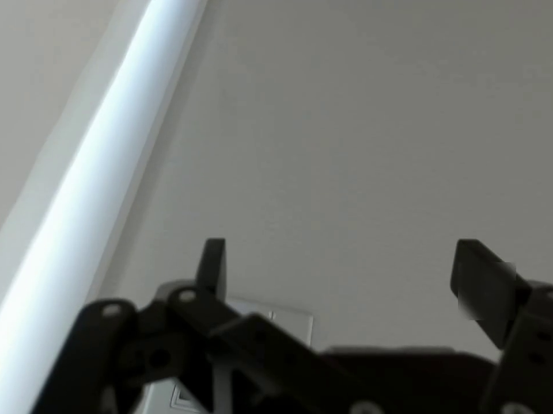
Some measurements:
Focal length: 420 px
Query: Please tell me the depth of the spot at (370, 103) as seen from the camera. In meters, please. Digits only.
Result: 0.471
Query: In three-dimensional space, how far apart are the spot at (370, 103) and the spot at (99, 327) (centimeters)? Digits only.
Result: 42.5
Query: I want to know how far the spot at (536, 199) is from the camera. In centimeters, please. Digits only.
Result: 43.2
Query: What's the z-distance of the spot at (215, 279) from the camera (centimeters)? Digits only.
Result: 12.6
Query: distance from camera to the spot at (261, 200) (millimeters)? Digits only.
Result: 398
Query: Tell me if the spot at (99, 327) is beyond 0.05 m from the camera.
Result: yes
